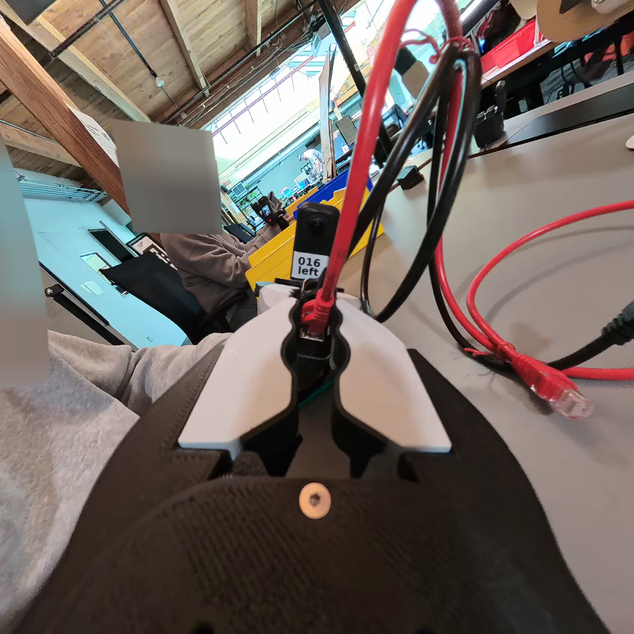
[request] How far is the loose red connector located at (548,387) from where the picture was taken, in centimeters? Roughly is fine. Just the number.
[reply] 13
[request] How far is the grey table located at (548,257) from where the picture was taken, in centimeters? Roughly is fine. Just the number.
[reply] 23
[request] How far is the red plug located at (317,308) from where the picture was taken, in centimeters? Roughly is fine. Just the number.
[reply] 12
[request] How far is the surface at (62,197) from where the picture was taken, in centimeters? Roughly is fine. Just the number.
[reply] 440
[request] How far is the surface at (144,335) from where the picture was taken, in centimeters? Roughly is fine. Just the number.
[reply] 404
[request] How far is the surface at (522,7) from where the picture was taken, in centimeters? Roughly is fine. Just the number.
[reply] 139
